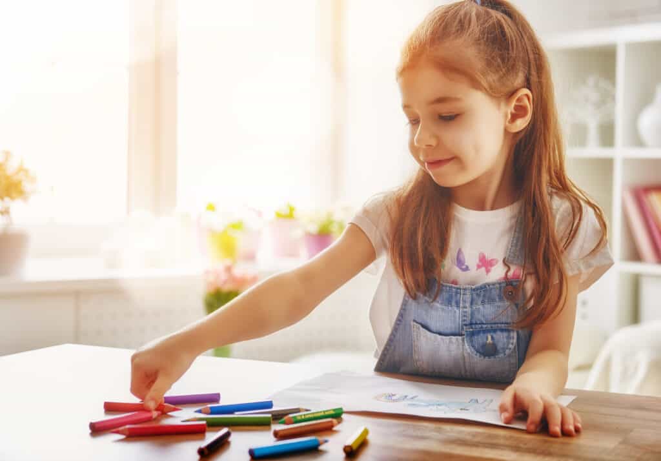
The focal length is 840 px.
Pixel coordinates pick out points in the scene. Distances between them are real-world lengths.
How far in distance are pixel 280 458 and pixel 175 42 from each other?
85.6 inches

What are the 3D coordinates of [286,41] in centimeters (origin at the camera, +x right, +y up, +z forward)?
(-16, 70, 314)

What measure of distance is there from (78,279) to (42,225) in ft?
1.54

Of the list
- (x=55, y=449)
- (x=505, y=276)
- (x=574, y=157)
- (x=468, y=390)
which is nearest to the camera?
(x=55, y=449)

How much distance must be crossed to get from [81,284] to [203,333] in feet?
3.98

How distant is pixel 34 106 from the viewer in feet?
8.11

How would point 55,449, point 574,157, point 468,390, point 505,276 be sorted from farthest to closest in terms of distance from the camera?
point 574,157 > point 505,276 > point 468,390 > point 55,449

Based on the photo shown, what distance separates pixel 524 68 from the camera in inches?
50.2

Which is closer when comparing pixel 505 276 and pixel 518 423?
pixel 518 423

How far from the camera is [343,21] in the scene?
3223 millimetres

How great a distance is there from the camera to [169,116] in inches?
107

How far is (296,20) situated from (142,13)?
69 cm

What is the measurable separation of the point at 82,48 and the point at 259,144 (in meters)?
0.74

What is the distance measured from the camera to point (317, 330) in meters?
2.83

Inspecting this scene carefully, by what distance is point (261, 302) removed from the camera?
3.83 ft

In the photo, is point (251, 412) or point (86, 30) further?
point (86, 30)

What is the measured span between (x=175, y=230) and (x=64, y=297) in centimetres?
54

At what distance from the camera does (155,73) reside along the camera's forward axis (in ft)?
8.89

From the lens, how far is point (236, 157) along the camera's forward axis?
2994mm

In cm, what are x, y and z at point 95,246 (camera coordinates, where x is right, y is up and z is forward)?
(-74, -5, 265)

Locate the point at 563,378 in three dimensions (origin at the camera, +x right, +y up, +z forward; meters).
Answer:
(0.30, -0.19, 1.09)

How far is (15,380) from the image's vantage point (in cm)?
112
